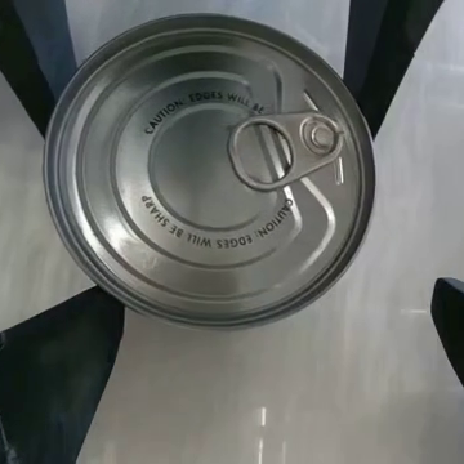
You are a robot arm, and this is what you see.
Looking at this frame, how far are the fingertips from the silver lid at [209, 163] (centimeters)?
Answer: 4.2 cm
